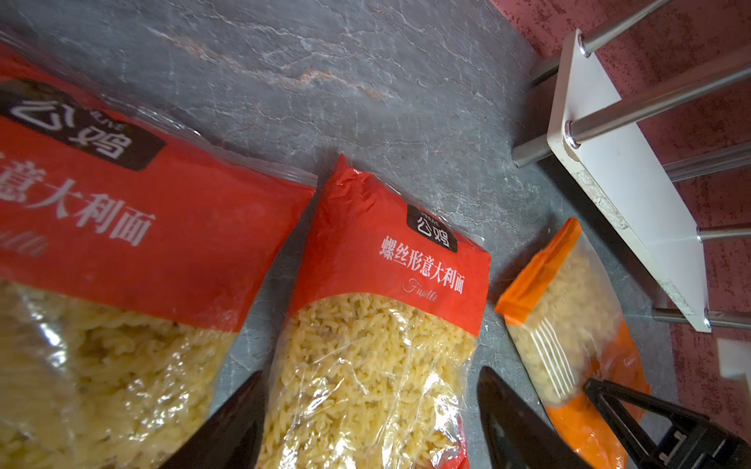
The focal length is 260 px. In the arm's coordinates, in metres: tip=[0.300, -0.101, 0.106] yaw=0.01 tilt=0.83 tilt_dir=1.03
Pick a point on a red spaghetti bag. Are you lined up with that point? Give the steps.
Red spaghetti bag: at (379, 337)
Spot straight below the gripper: (316, 354)
Offset right in the image: about 0.040 m
Offset up in the image: about 0.005 m
Image right, in the arm's axes = (cos(yaw), sin(yaw)) = (cos(0.01), sin(0.01)) = (1.000, 0.010)
Image up, in the arm's axes = (-sin(yaw), cos(yaw)) = (-0.010, 1.000)
Move = offset right * image right + offset up * image up = 0.040 * (1.000, 0.010) + 0.005 * (-0.010, 1.000) = (0.040, 0.005) m
New position = tip + move = (0.300, -0.101) + (0.040, 0.005) = (0.340, -0.096) m
Distance to move = sqrt(0.040^2 + 0.005^2) = 0.040 m
Lined up (within 0.02 m)? 0.040 >= 0.02, so no
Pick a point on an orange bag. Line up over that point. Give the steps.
Orange bag: at (559, 306)
Spot straight below the gripper: (316, 354)
Offset right in the image: about 0.266 m
Offset up in the image: about 0.015 m
Image right, in the arm's axes = (cos(yaw), sin(yaw)) = (cos(0.01), sin(0.01)) = (1.000, 0.010)
Image up, in the arm's axes = (-sin(yaw), cos(yaw)) = (-0.010, 1.000)
Move = offset right * image right + offset up * image up = 0.266 * (1.000, 0.010) + 0.015 * (-0.010, 1.000) = (0.266, 0.018) m
New position = tip + move = (0.300, -0.101) + (0.266, 0.018) = (0.566, -0.083) m
Distance to move = sqrt(0.266^2 + 0.018^2) = 0.267 m
Lined up before moving (within 0.02 m)? 0.267 >= 0.02, so no
